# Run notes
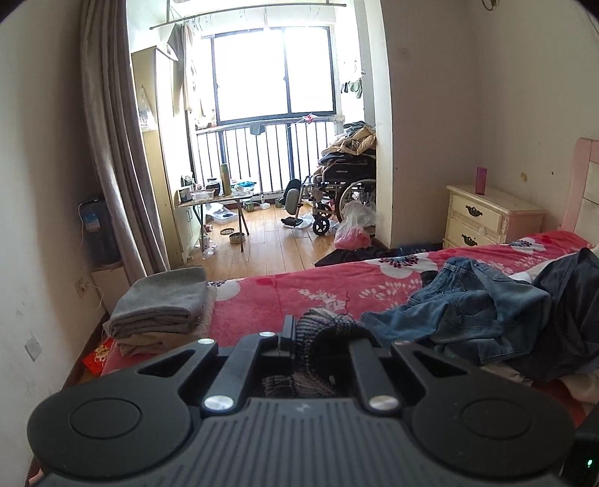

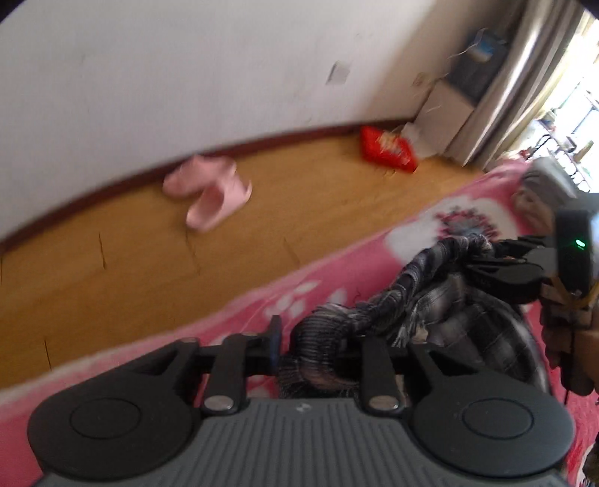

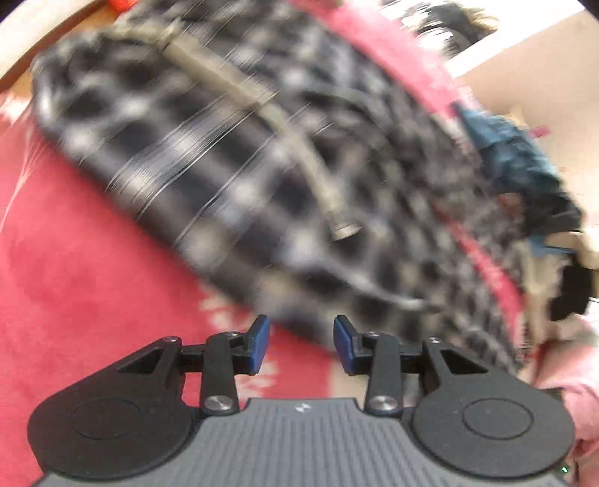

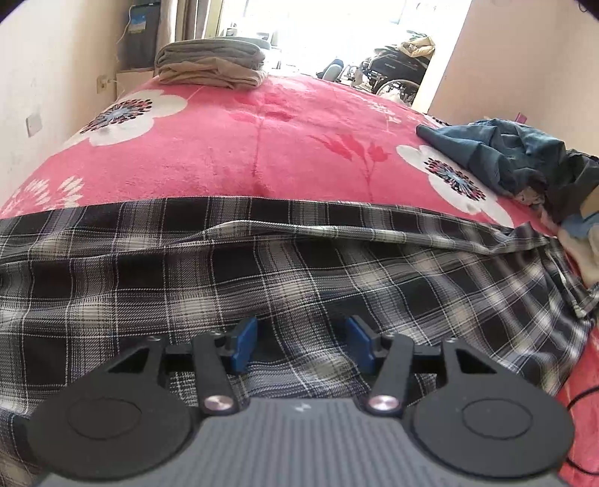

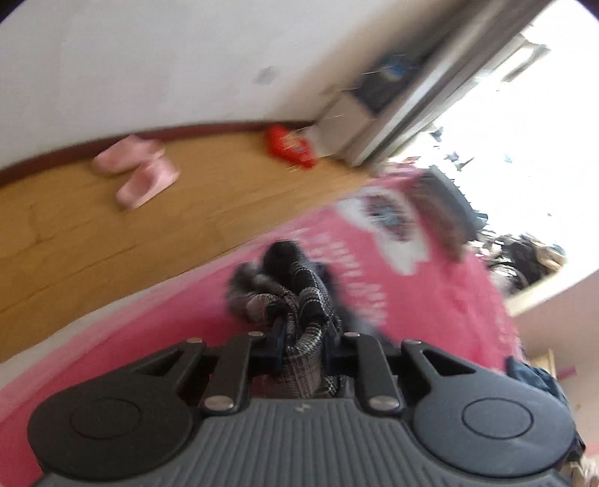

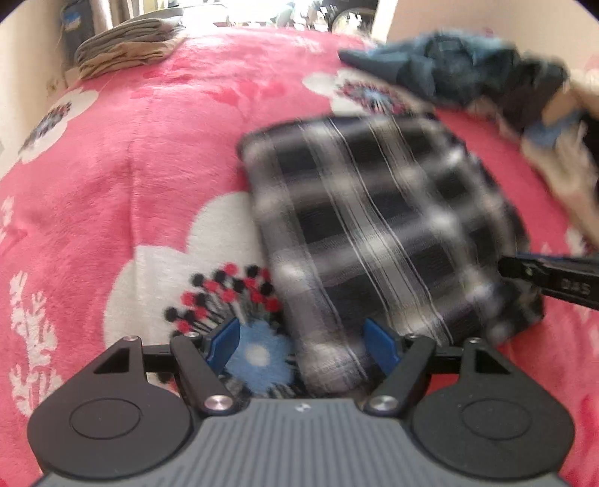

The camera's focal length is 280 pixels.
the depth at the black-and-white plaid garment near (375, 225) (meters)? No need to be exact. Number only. 0.2
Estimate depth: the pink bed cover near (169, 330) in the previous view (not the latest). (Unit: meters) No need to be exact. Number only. 0.2
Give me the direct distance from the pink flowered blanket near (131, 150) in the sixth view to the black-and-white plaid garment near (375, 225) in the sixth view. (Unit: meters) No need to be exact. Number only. 0.3
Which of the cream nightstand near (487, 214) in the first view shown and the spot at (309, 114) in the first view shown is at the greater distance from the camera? spot at (309, 114) in the first view shown
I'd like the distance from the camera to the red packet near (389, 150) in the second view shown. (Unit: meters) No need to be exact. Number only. 1.1
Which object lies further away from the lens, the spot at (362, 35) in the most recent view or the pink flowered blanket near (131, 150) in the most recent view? spot at (362, 35) in the most recent view
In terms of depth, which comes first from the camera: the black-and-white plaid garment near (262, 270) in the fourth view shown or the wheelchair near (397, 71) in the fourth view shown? black-and-white plaid garment
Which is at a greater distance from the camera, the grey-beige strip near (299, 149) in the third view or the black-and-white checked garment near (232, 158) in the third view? grey-beige strip
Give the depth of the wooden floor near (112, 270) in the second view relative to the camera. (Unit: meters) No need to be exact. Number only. 0.7
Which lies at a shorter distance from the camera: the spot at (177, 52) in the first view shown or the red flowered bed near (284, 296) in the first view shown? red flowered bed near (284, 296) in the first view shown
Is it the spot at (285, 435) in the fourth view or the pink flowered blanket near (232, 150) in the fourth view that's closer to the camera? spot at (285, 435) in the fourth view
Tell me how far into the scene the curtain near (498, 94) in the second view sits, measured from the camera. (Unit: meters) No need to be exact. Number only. 0.9
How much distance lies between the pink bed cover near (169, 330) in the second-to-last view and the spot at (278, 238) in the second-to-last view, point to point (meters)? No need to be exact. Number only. 0.2
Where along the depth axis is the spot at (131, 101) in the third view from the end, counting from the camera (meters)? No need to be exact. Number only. 0.4
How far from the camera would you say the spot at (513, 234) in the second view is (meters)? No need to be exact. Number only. 0.3
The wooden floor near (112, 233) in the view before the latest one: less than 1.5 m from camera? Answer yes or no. Yes.
